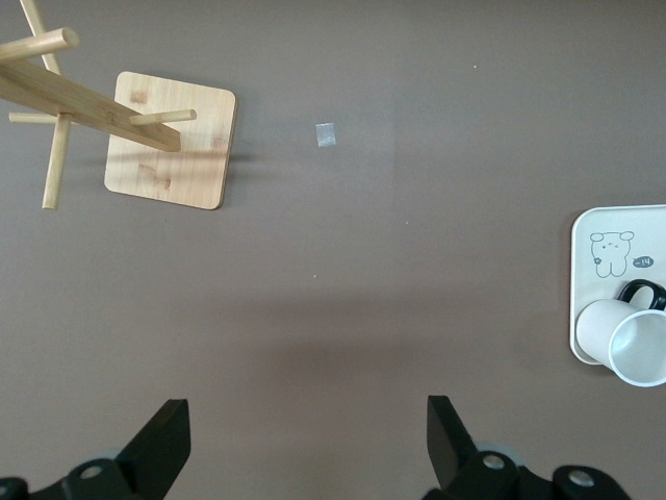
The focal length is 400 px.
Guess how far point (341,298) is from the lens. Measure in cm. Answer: ~56.3 cm.
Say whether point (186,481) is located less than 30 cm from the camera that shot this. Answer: No.
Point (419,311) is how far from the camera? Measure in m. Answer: ~0.563 m.
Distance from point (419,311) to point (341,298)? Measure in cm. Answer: ~11.1 cm.
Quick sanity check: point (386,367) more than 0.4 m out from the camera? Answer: Yes.
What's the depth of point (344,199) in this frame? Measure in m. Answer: ~0.550 m.
